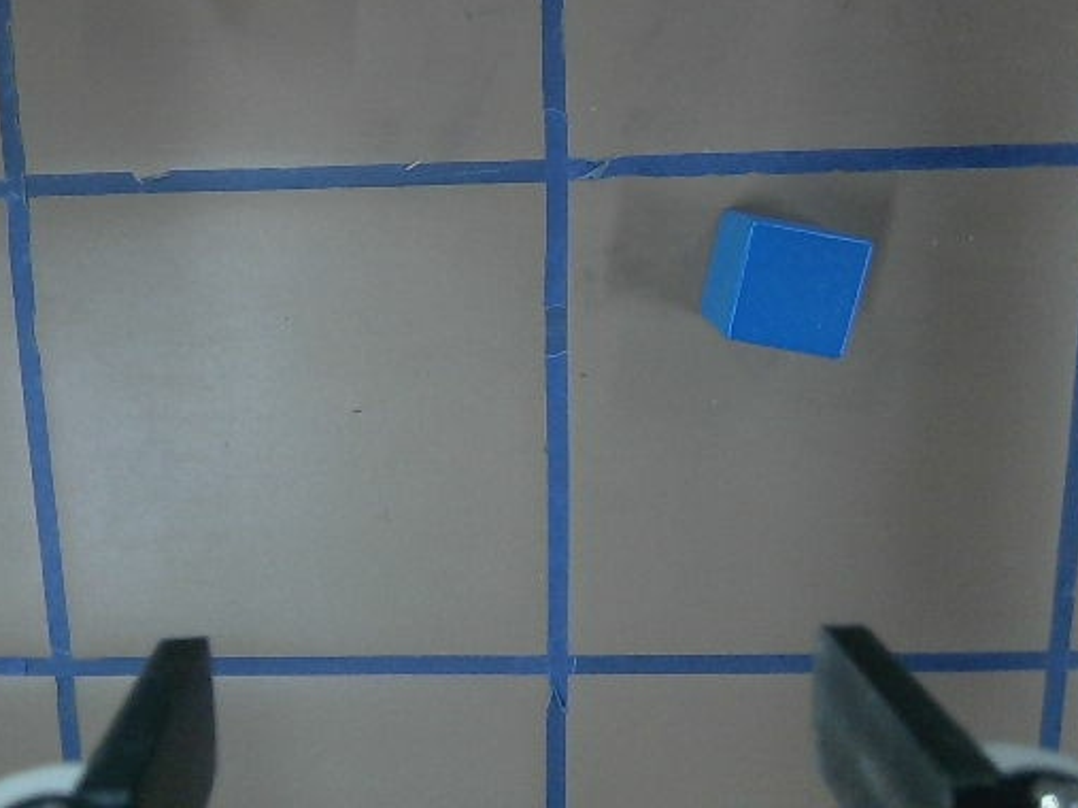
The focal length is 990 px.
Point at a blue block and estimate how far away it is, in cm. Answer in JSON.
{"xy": [789, 283], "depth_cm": 39.3}
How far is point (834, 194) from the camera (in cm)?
43.5
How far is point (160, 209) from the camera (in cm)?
45.0
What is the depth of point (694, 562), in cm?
46.8
